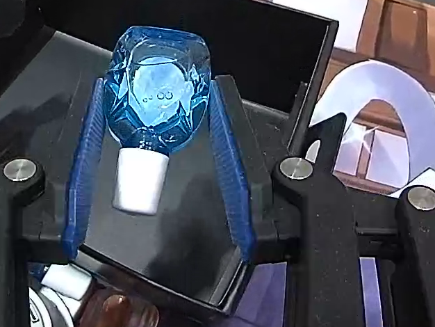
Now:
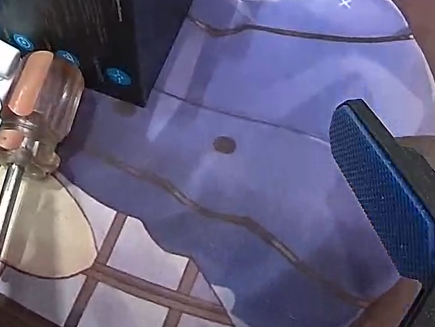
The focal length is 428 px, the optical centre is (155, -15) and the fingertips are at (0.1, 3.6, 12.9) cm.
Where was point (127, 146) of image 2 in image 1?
out of view
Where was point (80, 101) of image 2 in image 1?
out of view
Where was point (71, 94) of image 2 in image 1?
out of view
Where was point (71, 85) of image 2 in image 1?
[147, 320]
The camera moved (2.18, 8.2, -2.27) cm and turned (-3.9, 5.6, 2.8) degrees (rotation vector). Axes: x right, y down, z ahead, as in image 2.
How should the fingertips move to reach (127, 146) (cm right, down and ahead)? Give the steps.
In image 1: out of view, so can't triangulate
Estimated depth ≈ 15.3 cm
Right of the camera ≈ -1.1 cm
Down from the camera ≈ 6.1 cm
From the fingertips = (right, down, depth) - fingertips = (-1.1, 6.1, 15.3) - (0.1, 3.6, 12.9) = (-1.2, 2.5, 2.4) cm
Would closing now pinch that exact spot? no
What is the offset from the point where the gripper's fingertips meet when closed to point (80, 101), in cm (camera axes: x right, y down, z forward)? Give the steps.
In image 1: out of view, so can't triangulate
Estimated depth ≈ 15.5 cm
Right of the camera ≈ -2.8 cm
Down from the camera ≈ 4.4 cm
From the fingertips = (right, down, depth) - fingertips = (-2.8, 4.4, 15.5) - (0.1, 3.6, 12.9) = (-2.9, 0.8, 2.6) cm
Would closing now pinch that exact spot? no
